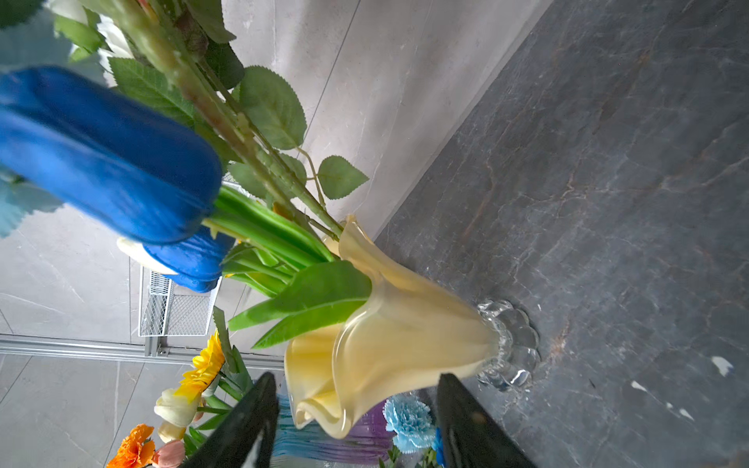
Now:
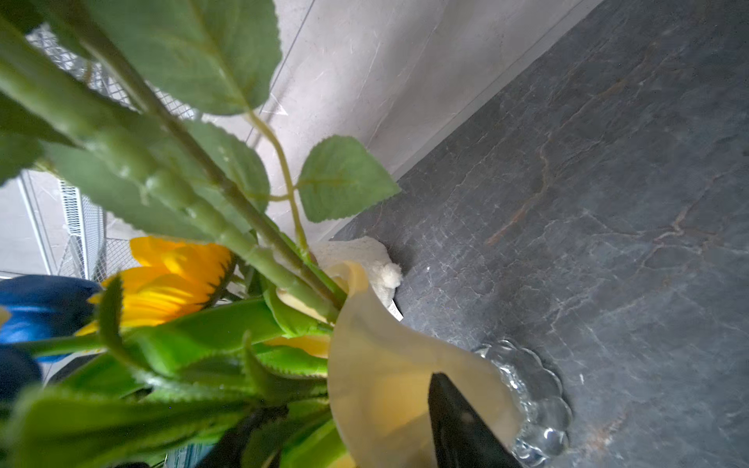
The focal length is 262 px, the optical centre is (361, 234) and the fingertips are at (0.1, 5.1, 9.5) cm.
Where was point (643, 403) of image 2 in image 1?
[577, 307]
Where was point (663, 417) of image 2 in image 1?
[590, 312]
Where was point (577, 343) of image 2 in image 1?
[532, 283]
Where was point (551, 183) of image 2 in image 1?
[496, 181]
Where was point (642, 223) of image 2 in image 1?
[552, 190]
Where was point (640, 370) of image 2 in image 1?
[570, 286]
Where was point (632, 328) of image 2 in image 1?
[561, 259]
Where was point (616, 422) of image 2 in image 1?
[565, 329]
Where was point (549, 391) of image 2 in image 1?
[520, 323]
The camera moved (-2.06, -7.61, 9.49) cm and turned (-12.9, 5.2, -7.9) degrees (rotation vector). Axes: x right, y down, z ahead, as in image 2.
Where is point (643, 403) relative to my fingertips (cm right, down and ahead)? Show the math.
In image 1: (577, 307)
Lens distortion: small
Without the rotation = (577, 307) rotated by (12.9, -5.2, 7.9) degrees = (525, 268)
Disparity in y = 268 - 403 = -135 px
Pixels from centre = 268 - 234 = 34 px
Depth = (focal length · move down - pixels from centre · move ahead) / disparity = (262 · (-7.61) - 34 · 9.49) / (-135) = (-1993.82 - 322.66) / (-135) = -2316.48 / (-135) = 17.2 cm
Right of the camera ≈ 18.6 cm
Down from the camera ≈ 10.4 cm
From the fingertips = (right, down, depth) - fingertips = (18.6, 10.4, 17.2) - (0.1, 5.1, 9.5) = (18.5, 5.3, 7.7) cm
Between the fingers? no
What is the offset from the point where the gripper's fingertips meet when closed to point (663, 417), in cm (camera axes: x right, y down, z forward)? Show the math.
In image 1: (590, 312)
Lens distortion: small
Without the rotation = (590, 312) rotated by (12.9, -5.2, 7.9) degrees = (534, 273)
Disparity in y = 273 - 417 = -144 px
Pixels from centre = 273 - 234 = 39 px
Depth = (focal length · move down - pixels from centre · move ahead) / disparity = (262 · (-7.61) - 39 · 9.49) / (-144) = (-1993.82 - 370.11) / (-144) = -2363.93 / (-144) = 16.4 cm
Right of the camera ≈ 19.0 cm
Down from the camera ≈ 10.7 cm
From the fingertips = (right, down, depth) - fingertips = (19.0, 10.7, 16.4) - (0.1, 5.1, 9.5) = (18.9, 5.6, 6.9) cm
Between the fingers? no
